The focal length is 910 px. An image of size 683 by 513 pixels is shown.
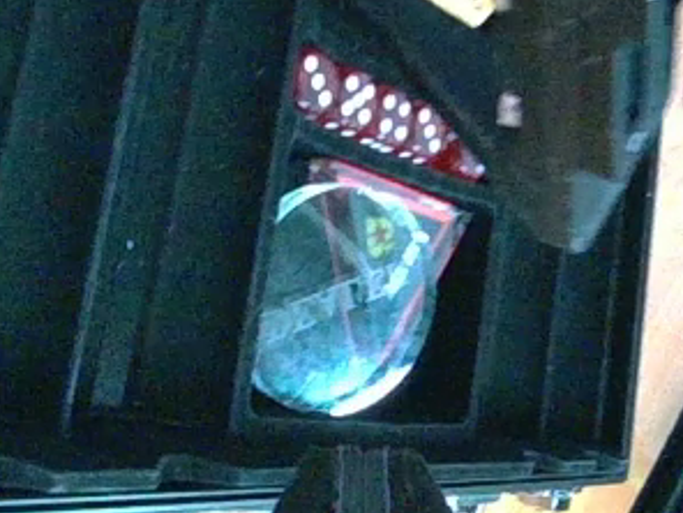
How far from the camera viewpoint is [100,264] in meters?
0.198

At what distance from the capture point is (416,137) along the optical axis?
26.3 centimetres

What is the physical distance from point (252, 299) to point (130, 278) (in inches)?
1.12

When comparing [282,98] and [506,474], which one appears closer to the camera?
[282,98]

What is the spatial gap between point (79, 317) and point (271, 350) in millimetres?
61

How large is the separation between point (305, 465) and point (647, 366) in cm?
38.8

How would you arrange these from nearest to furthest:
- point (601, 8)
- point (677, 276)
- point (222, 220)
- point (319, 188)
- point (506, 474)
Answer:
point (601, 8) < point (222, 220) < point (319, 188) < point (506, 474) < point (677, 276)

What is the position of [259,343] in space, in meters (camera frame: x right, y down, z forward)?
(-0.020, 0.021, 0.227)

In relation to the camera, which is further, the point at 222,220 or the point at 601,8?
the point at 222,220

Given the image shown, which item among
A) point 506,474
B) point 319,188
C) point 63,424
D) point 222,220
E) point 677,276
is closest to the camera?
point 63,424

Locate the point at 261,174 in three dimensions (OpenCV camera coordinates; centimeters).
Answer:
(-1.9, -2.0, 21.7)

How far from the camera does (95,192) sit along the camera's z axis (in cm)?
18.4

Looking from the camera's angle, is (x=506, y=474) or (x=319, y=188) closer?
(x=319, y=188)

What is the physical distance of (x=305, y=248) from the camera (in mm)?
235

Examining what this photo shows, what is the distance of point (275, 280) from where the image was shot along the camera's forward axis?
9.01 inches

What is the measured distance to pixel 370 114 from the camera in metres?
0.246

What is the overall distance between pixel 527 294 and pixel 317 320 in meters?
0.106

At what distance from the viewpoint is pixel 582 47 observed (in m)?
0.109

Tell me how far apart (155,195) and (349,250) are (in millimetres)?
59

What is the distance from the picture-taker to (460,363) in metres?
0.291

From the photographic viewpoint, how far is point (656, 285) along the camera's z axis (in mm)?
447

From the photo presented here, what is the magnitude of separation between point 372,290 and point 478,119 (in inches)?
4.30

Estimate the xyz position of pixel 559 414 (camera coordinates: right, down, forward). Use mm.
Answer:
(80, 58, 337)
